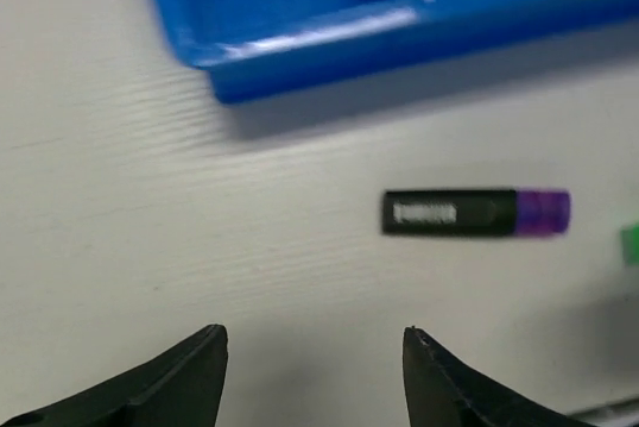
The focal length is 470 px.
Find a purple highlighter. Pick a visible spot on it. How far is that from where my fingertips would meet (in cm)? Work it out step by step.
Where the fingertips would meet: at (312, 336), depth ≈ 14.9 cm
Purple highlighter: at (479, 213), depth ≈ 25.3 cm
Ahead = object depth - fingertip depth = 25.3 - 14.9 = 10.4 cm
Right of the fingertips ≈ 8.7 cm
Down from the fingertips ≈ -5.5 cm
Distance = sqrt(ahead^2 + right^2 + down^2) = sqrt(10.4^2 + 8.7^2 + (-5.5)^2) = 14.6 cm
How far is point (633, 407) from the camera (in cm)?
29.9
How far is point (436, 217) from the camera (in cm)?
25.2
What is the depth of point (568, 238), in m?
0.28
